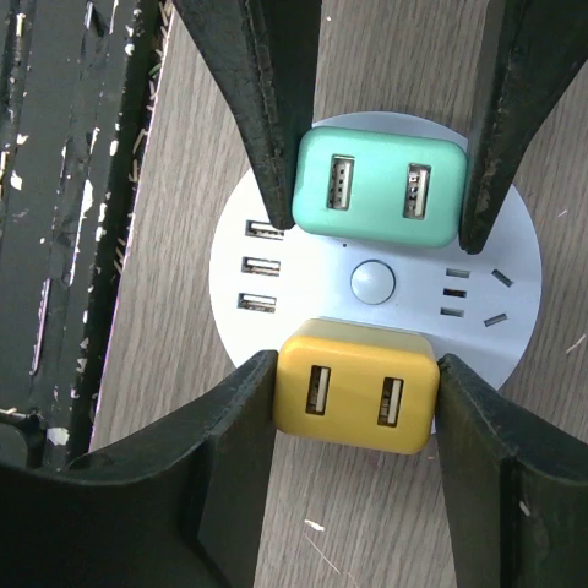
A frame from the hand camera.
Q: Does the teal plug at pixel [380, 183] measure more than 0.0097 m in width? (yes/no)
A: yes
Q: Tell me whether the teal plug at pixel [380, 183] needs to go down or up in the image to reach the yellow plug at pixel [358, 373].
A: down
